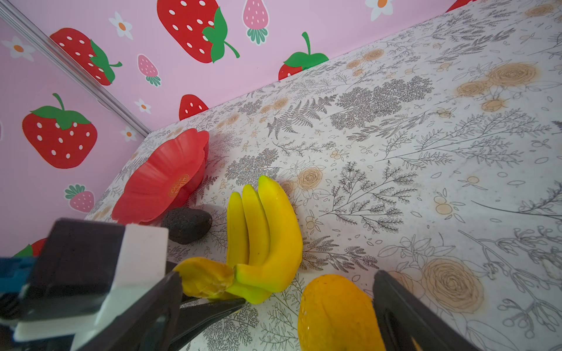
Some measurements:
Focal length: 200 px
Operator: How should the TCP move vertically in its camera image, up or down, to point straight at the small yellow pear-like fruit at pixel (334,313)? Use a full sentence.
Robot: To point straight at the small yellow pear-like fruit at pixel (334,313), the robot's hand shifts in its camera picture down.
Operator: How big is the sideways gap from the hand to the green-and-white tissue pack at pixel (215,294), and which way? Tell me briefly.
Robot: There isn't a green-and-white tissue pack in this view.
